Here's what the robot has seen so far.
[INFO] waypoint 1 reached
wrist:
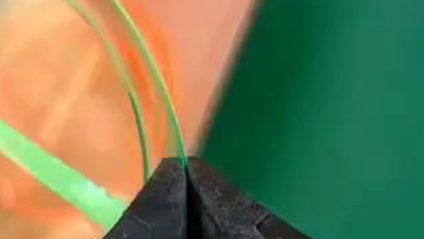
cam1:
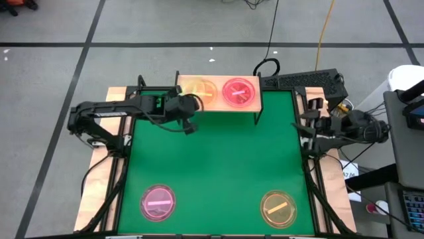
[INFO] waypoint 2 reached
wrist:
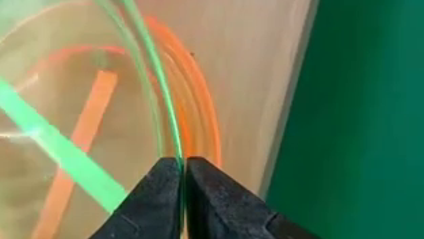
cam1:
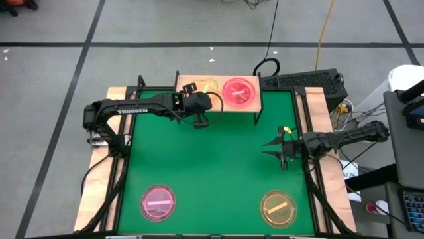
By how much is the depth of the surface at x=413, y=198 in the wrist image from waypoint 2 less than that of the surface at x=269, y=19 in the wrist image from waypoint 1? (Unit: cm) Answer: 12.9 centimeters.
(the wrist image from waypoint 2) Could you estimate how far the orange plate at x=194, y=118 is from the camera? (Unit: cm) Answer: 16.4 centimeters.
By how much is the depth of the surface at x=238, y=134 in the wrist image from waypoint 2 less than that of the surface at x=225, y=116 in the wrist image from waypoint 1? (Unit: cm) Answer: 21.2 centimeters.
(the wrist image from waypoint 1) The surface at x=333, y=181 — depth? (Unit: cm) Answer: 34.0 centimeters.
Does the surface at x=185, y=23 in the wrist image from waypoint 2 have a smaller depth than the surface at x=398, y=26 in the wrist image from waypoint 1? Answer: Yep.
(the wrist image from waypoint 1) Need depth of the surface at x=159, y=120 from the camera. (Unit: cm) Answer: 22.5 centimeters.
